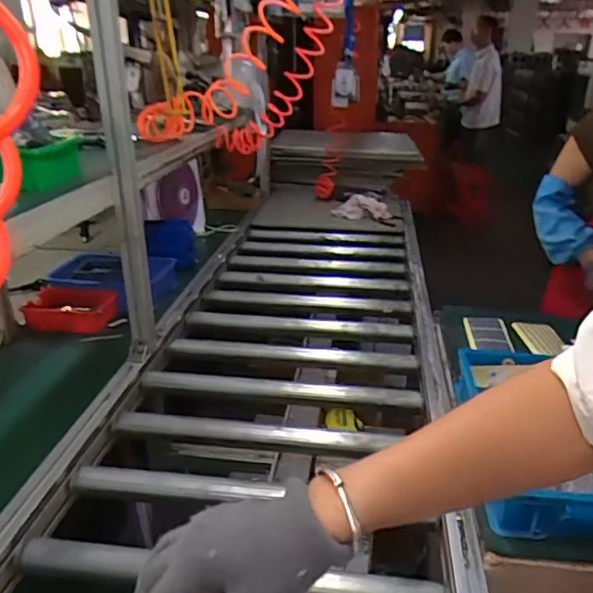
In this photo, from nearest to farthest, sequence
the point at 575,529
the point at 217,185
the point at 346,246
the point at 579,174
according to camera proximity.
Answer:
the point at 575,529 < the point at 579,174 < the point at 346,246 < the point at 217,185

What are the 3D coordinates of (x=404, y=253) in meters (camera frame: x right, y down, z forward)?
(0.375, -0.151, 1.881)

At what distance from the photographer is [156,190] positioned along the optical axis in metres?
1.64

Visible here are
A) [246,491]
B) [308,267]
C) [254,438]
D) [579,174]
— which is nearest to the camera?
[246,491]

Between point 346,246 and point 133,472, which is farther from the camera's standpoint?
point 346,246

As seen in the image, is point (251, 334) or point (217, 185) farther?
point (217, 185)

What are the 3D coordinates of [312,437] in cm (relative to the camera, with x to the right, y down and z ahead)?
(3.0, 25.6, 98.1)

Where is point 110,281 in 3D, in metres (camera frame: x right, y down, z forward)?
(-0.476, -0.038, 1.381)

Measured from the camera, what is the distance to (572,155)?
1.34 m

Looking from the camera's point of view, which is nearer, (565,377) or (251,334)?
(565,377)

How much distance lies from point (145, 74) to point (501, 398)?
1.95 metres

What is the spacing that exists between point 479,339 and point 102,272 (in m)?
0.95

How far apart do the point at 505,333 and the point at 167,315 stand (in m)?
0.83

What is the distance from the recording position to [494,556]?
0.71 meters

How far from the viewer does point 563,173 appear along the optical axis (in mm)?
1376

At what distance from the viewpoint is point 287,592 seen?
0.32m

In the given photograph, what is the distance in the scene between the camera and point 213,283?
162.6cm

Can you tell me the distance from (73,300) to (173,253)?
32.6 centimetres

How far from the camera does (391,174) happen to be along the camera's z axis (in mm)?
2569

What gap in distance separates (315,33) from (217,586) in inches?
54.93

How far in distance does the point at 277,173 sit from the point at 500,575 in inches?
78.36

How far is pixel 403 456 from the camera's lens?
36.9 centimetres

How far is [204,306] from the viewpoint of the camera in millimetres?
1473
